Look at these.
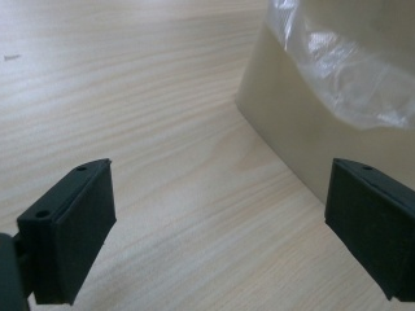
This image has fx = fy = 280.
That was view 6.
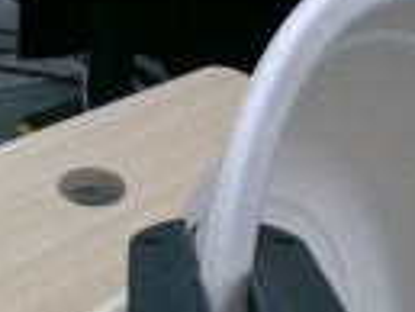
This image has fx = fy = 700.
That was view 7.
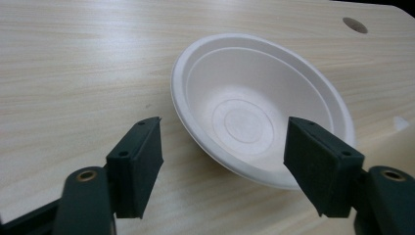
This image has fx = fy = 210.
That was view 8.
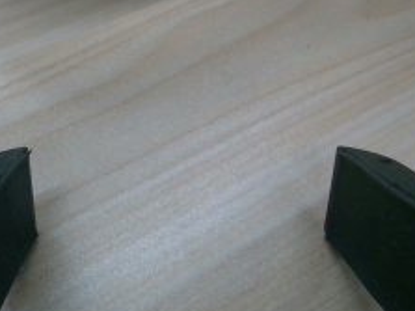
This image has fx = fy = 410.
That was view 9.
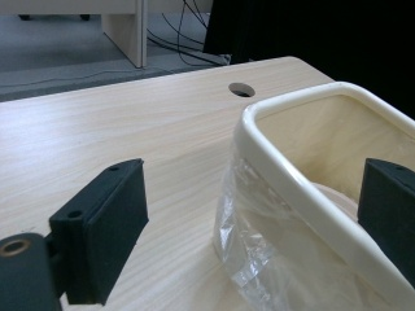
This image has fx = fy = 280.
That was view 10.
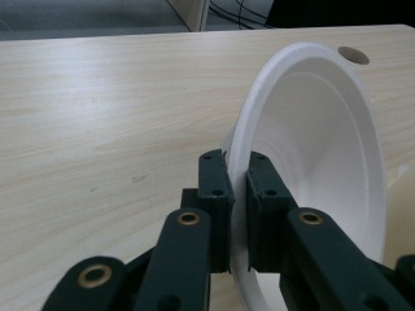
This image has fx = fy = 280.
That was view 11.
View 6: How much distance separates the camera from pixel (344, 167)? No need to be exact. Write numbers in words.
Nine centimetres

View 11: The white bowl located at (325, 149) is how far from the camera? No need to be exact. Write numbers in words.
Nineteen centimetres

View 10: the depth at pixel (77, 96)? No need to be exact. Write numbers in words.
Forty-two centimetres

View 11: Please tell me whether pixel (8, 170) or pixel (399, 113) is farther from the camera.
Pixel (399, 113)

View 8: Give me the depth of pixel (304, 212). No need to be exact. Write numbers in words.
Fifteen centimetres

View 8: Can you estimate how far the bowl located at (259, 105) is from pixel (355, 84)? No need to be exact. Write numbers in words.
Sixteen centimetres

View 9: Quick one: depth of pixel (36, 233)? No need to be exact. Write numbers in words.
Ten centimetres

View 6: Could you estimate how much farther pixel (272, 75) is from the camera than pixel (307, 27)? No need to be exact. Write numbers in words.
Five centimetres

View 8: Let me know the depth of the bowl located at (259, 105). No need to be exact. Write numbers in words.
Twenty-one centimetres

